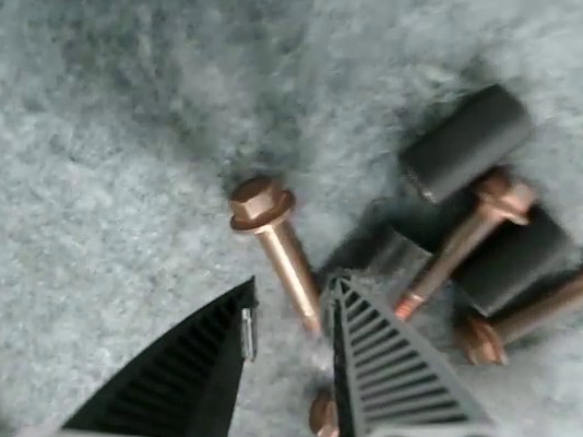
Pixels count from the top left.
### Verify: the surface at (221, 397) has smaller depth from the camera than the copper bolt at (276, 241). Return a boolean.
true

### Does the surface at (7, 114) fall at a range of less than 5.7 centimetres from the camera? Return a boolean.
false

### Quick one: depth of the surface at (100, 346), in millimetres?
156 millimetres from the camera.

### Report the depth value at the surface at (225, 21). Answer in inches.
I'd estimate 5.0 inches.

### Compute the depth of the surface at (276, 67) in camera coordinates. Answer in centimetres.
13.2 centimetres.

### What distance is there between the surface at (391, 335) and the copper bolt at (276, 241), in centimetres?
I'd say 5.1 centimetres.

